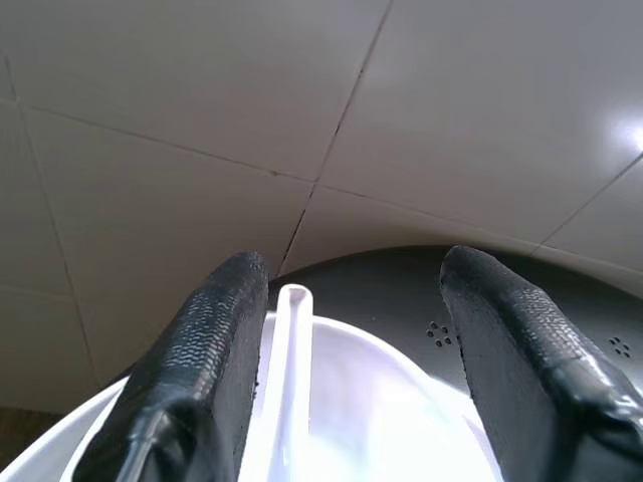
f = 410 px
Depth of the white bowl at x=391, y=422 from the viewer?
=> 17.4 centimetres
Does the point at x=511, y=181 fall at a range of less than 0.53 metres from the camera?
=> yep
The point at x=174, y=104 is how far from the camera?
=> 26.2 centimetres
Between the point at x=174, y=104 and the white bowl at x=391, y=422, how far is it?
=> 22.5 centimetres
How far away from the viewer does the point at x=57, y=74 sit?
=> 25.1 centimetres
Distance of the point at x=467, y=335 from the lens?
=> 8.7 centimetres
